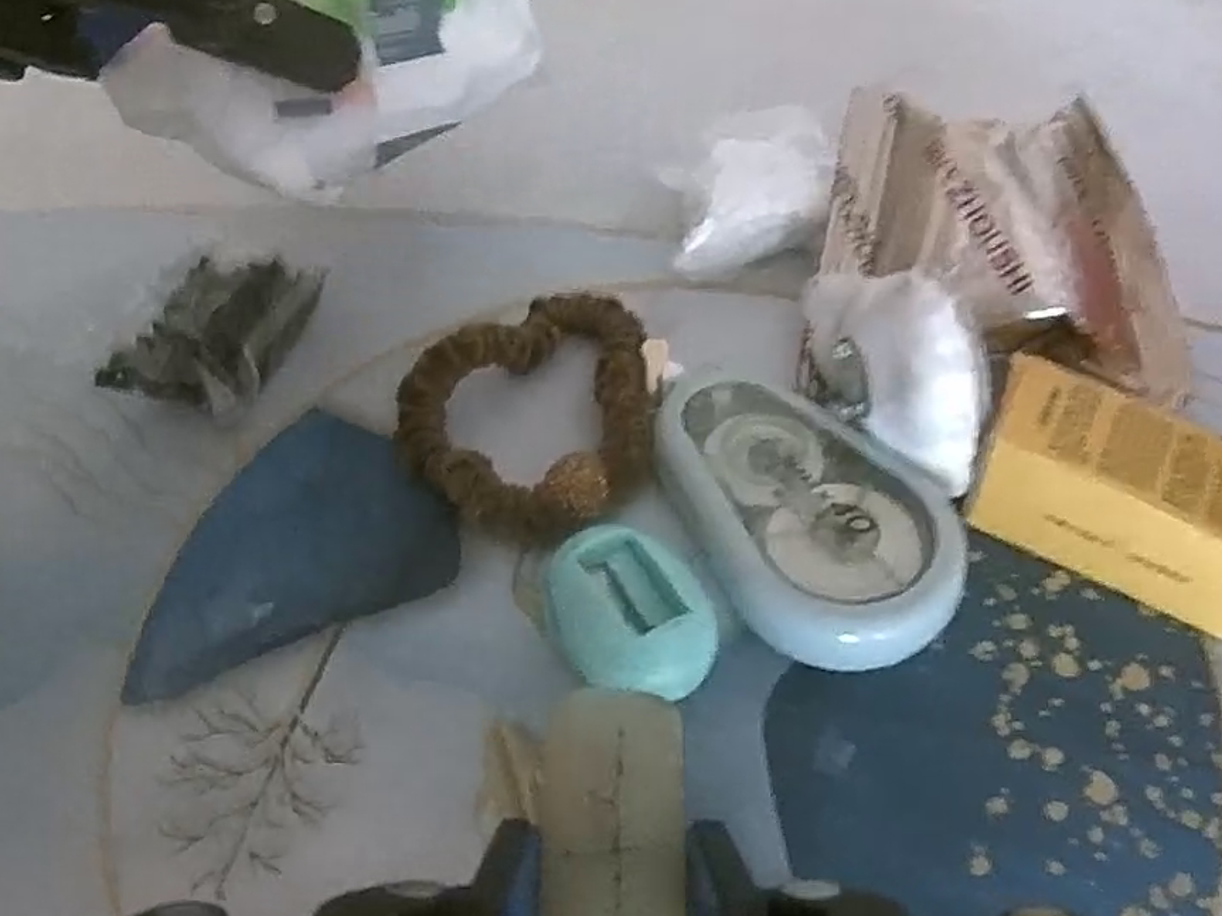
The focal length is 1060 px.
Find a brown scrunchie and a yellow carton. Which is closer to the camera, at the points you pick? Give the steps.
Brown scrunchie: at (581, 484), depth: about 23.2 cm
Yellow carton: at (1163, 510), depth: about 20.0 cm
Depths: 20.0 < 23.2
Closer to the camera: yellow carton
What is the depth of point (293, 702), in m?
0.22
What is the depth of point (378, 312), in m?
0.29
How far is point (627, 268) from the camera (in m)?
0.29
